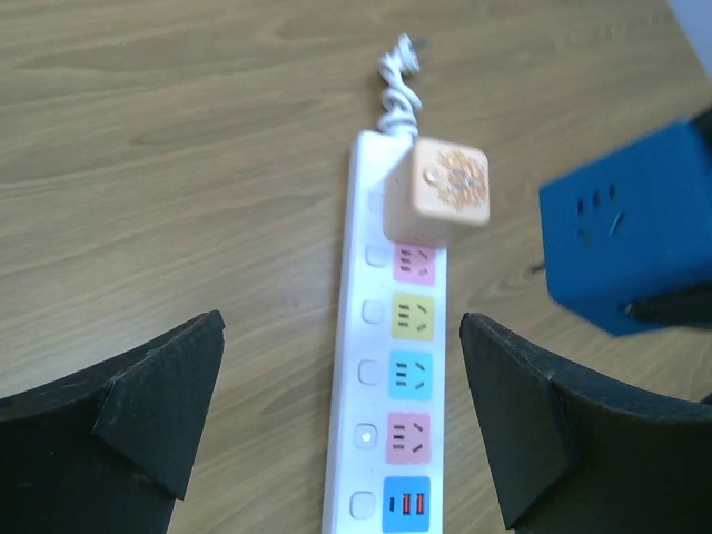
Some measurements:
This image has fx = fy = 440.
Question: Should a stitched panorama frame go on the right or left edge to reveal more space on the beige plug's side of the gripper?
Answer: right

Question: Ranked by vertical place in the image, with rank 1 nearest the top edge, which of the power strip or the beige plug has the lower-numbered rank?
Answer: the beige plug

